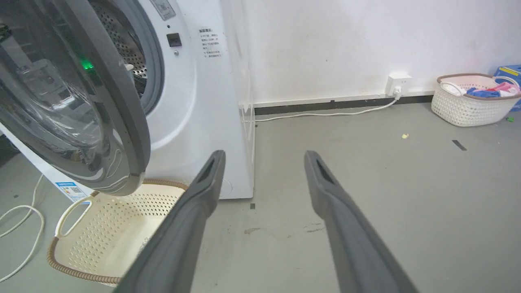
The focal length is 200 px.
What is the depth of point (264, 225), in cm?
58.1
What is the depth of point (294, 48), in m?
0.846
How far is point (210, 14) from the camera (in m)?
0.313
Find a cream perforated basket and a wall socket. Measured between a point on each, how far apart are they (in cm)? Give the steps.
Cream perforated basket: pixel (93, 252), depth ≈ 49.8 cm
Wall socket: pixel (399, 79), depth ≈ 90.5 cm
Gap in the image plane ≈ 122.8 cm
Depth gap = 90.5 - 49.8 = 40.7 cm
Distance = sqrt(gap in the image plane^2 + depth gap^2) = sqrt(122.8^2 + 40.7^2) = 129.4 cm
